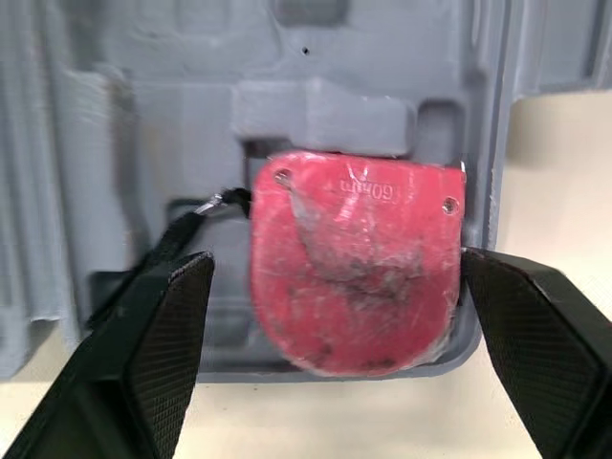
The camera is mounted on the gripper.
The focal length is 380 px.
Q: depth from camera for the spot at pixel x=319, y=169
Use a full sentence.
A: The distance from the camera to the spot at pixel x=319, y=169 is 4 inches.
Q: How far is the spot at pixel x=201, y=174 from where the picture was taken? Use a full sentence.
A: From where the picture was taken, the spot at pixel x=201, y=174 is about 4 inches away.
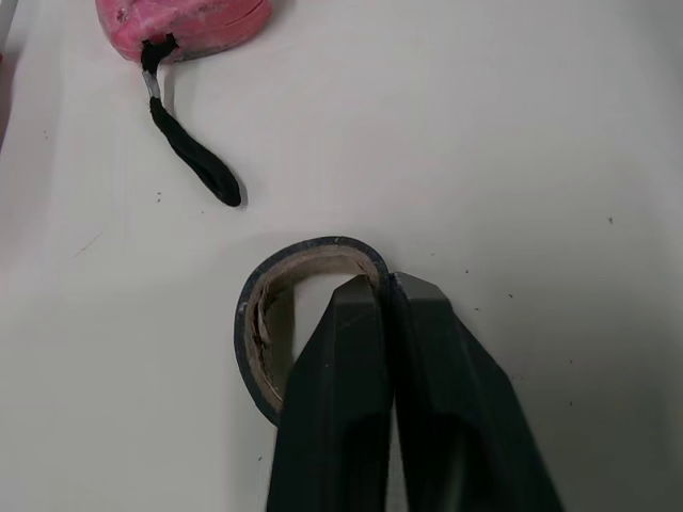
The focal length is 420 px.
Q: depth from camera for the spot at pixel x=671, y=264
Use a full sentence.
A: The distance from the camera to the spot at pixel x=671, y=264 is 4 inches.
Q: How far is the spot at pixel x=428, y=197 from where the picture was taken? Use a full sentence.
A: From where the picture was taken, the spot at pixel x=428, y=197 is about 5 inches away.
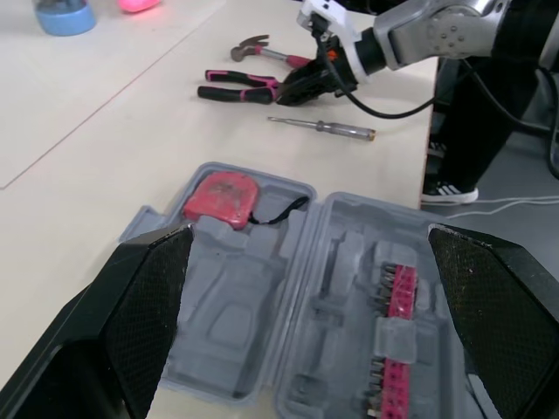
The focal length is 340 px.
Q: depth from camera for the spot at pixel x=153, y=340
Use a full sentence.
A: The distance from the camera to the spot at pixel x=153, y=340 is 3 inches.
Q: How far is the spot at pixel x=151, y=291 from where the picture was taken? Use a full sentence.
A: From where the picture was taken, the spot at pixel x=151, y=291 is about 3 inches away.
